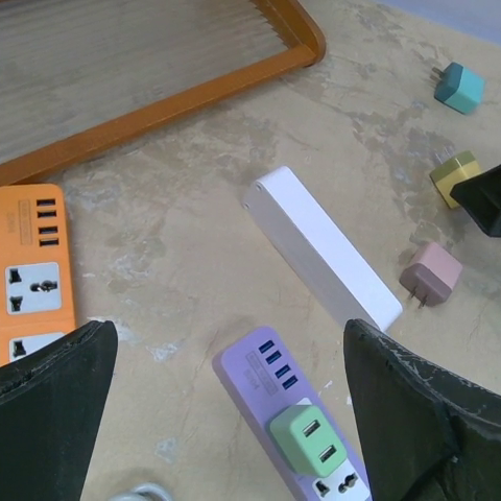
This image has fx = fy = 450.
If you flipped this picture across its vertical axis, on which side of the purple power strip located at (249, 364) would the teal plug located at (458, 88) be: left or right?
A: right
B: left
-> B
The teal plug would vanish from the frame earliest under a pan in which direction, right or left?
A: left
B: right
-> A
Which wording, closer to or farther from, turns 'the teal plug is ___ the lens than the purple power strip located at (249, 364)' into a correct statement?
A: farther from
B: closer to
-> A
Someone meant to say 'the left one' of the white power strip located at (327, 261) and the purple power strip located at (249, 364), as the camera sees them, but said 'the right one' by mistake. Which did they intend, the purple power strip located at (249, 364) or the white power strip located at (327, 261)?
A: the white power strip
B: the purple power strip
-> B
In a depth image where larger numbers mean farther from the camera, which would have the larger value, the green adapter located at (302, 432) or the teal plug?
A: the teal plug
B: the green adapter
-> A
